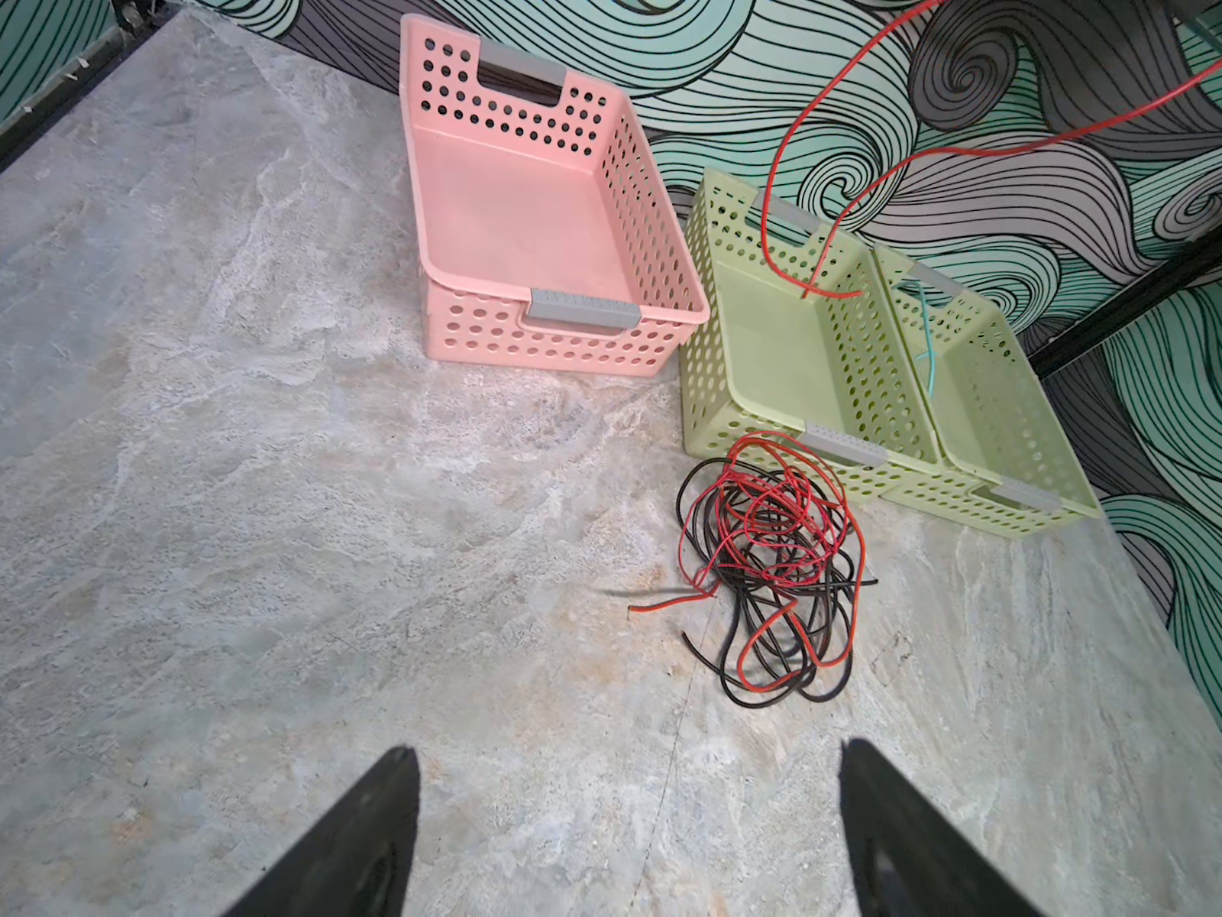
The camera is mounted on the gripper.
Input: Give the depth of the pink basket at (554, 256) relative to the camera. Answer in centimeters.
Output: approximately 47.8 cm
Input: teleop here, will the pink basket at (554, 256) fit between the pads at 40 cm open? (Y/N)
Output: Y
